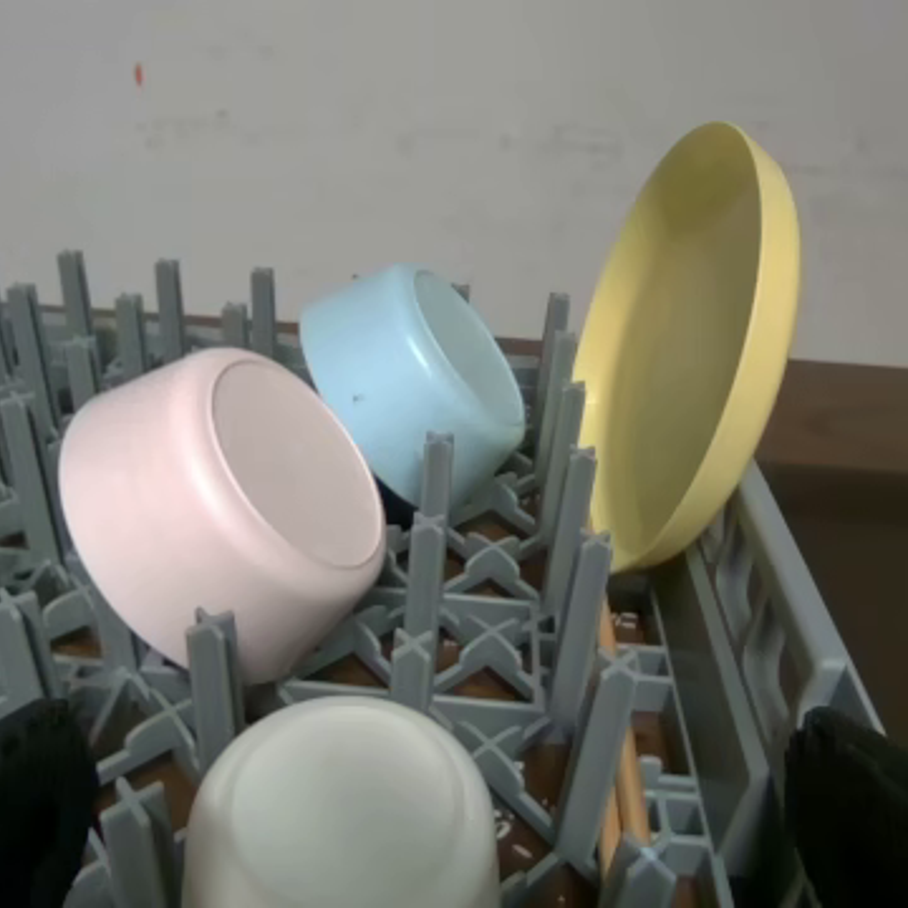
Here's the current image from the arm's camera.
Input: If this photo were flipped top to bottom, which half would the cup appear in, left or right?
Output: left
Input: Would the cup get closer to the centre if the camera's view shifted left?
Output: yes
